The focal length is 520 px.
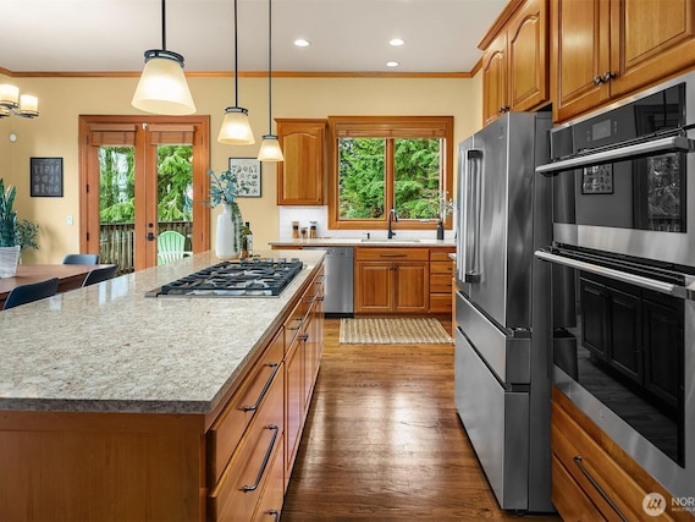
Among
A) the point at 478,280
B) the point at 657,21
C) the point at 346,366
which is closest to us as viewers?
the point at 657,21

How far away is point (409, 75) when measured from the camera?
6.40 m

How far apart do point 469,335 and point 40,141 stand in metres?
6.22

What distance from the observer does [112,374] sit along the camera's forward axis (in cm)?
103

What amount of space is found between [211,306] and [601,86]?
4.64 feet

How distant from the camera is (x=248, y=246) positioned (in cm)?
381

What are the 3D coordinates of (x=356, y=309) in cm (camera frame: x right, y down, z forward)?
(10, 55, 594)

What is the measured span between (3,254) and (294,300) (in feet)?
7.54

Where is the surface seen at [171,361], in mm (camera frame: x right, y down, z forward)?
(-375, 214, 1130)

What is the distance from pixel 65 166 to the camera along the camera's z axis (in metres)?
6.60

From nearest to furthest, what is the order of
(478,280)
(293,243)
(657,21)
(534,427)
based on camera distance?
(657,21) < (534,427) < (478,280) < (293,243)

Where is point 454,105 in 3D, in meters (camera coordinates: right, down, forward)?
(1.33, -1.91, 6.41)

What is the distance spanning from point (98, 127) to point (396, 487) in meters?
6.05

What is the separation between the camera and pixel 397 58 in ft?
19.0

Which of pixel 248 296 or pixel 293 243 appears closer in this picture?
pixel 248 296

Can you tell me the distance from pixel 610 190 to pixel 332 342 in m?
3.71

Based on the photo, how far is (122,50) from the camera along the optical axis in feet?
18.4

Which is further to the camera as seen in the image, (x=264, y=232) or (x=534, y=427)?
(x=264, y=232)

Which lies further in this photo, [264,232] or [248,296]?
[264,232]

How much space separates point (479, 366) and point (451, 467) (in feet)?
1.63

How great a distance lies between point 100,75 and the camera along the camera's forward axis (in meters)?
6.47

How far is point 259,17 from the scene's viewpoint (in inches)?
184

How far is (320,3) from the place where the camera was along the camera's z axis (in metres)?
4.32
